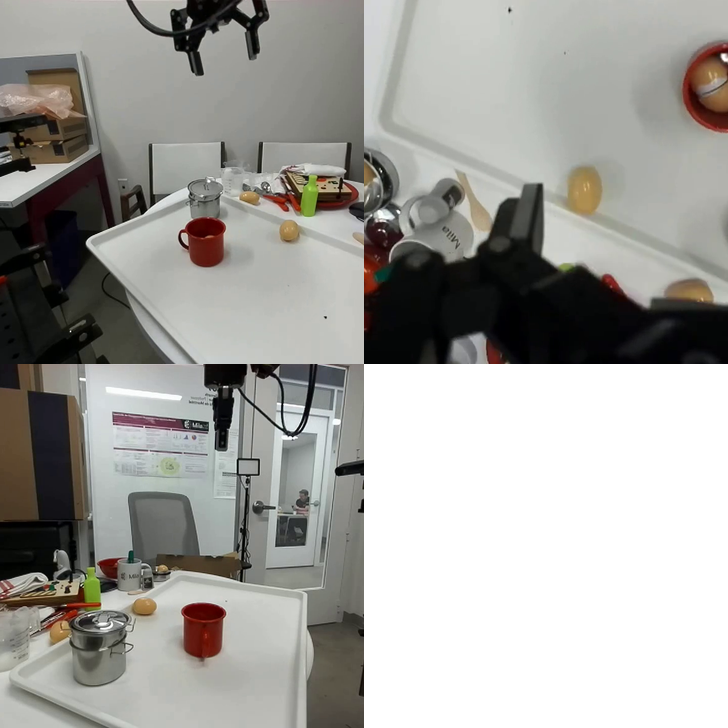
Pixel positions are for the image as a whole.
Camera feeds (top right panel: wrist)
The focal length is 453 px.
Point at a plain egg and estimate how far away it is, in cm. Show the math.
Position in the image: (584, 190)
Edges: (582, 215), (585, 165)
Apparent size = √((585 - 582)² + (215 - 165)²) = 50 px
True size ≈ 6.4 cm
Depth = focal length · true size / apparent size = 453 · 6.4 / 50 = 58.0 cm
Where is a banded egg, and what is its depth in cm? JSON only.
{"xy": [715, 86], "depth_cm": 48.6}
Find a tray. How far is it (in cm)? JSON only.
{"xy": [473, 68], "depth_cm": 59.2}
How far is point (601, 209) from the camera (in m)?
0.62
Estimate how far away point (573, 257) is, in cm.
65.9
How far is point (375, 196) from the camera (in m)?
0.67
